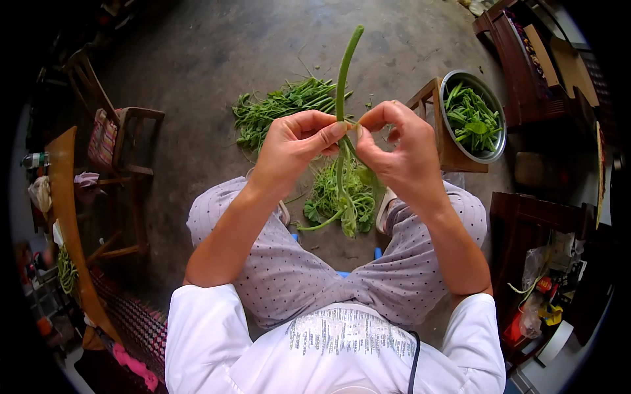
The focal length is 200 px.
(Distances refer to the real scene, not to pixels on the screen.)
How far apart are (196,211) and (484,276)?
487 millimetres

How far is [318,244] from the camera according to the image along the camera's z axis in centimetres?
79.4

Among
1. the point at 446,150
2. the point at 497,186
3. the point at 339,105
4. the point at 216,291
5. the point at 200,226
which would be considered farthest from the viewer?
the point at 497,186

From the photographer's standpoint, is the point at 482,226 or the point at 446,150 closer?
the point at 482,226

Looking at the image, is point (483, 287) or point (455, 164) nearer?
point (483, 287)

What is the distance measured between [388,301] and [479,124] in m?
0.477

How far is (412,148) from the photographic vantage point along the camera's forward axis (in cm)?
16.4

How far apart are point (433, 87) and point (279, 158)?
552 millimetres

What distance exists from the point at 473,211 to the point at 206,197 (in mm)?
459

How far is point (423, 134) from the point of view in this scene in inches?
6.27

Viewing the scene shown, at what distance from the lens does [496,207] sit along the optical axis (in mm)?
727

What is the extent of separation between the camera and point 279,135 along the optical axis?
209mm

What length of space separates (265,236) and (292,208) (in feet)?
1.252

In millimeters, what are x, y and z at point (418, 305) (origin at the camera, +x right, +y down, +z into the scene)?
(203, 218, 330)

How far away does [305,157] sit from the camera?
7.98 inches

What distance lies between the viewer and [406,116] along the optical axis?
169 mm

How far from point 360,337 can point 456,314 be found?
15.4 cm

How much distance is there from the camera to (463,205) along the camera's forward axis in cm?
27.1

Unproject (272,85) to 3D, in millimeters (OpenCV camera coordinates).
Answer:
(-184, -453, 714)

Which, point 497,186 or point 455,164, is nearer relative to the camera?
point 455,164

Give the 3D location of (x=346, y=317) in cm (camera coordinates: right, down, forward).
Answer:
(4.6, 19.4, 28.3)

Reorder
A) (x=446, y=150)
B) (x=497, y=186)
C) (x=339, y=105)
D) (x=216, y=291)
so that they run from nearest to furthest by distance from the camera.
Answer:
(x=339, y=105) → (x=216, y=291) → (x=446, y=150) → (x=497, y=186)

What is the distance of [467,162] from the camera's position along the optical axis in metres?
0.449
